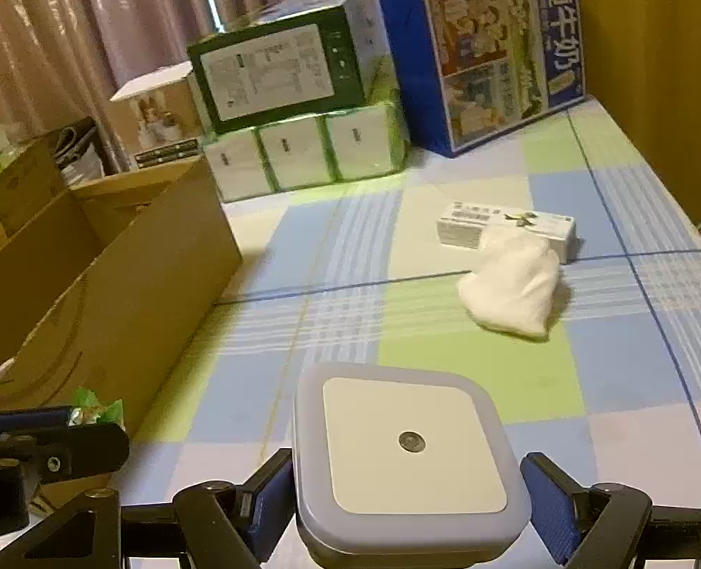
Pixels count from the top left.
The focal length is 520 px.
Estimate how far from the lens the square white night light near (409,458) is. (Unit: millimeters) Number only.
113
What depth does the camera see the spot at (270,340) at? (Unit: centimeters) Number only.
46.6
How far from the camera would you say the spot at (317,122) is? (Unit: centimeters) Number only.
63.2
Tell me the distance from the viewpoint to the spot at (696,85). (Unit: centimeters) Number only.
73.2
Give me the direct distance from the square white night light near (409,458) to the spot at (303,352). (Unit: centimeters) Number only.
33.3
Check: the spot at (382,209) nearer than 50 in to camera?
yes
